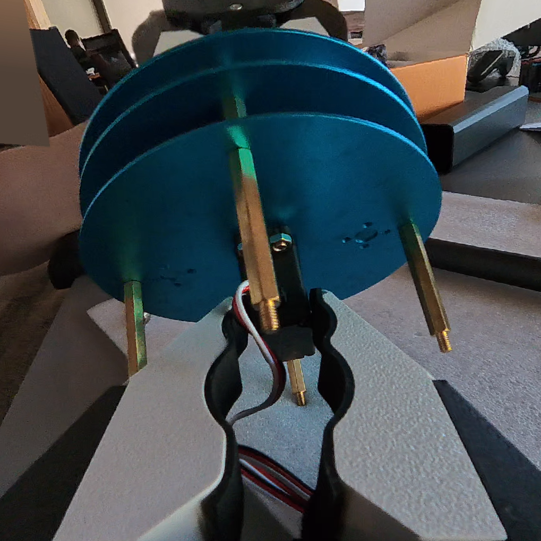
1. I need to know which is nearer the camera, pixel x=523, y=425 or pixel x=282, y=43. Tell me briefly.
Pixel x=282, y=43 is closer.
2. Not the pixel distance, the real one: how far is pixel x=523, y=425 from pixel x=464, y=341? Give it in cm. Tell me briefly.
~5 cm
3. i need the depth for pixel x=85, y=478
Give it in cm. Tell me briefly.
Its depth is about 7 cm.
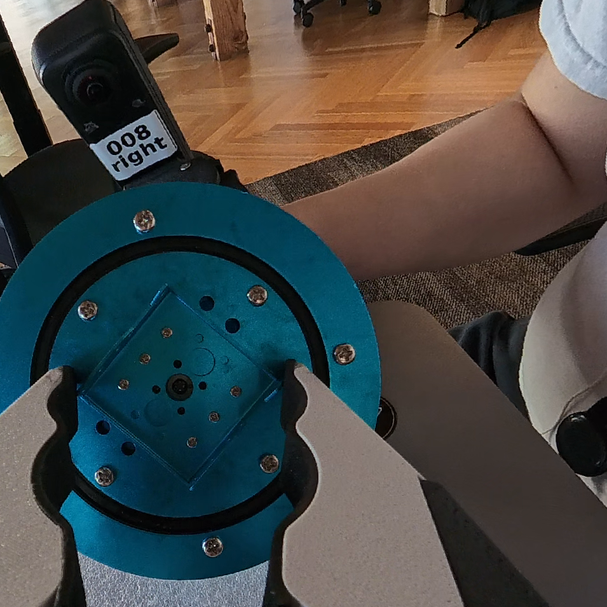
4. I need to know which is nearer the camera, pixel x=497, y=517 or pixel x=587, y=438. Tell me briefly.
Pixel x=497, y=517 is closer.
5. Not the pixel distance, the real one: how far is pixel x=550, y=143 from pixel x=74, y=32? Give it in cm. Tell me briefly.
~27 cm
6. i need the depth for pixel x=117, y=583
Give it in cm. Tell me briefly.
Its depth is about 18 cm.
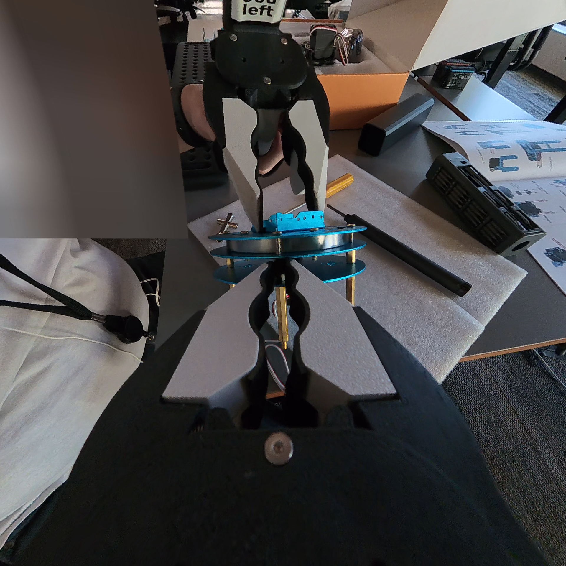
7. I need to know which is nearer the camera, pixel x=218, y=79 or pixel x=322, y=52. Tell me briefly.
Pixel x=218, y=79 is closer.
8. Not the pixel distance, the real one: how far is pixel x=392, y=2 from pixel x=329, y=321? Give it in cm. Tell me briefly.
~85 cm
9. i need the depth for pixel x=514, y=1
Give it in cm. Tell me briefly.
Its depth is about 35 cm.
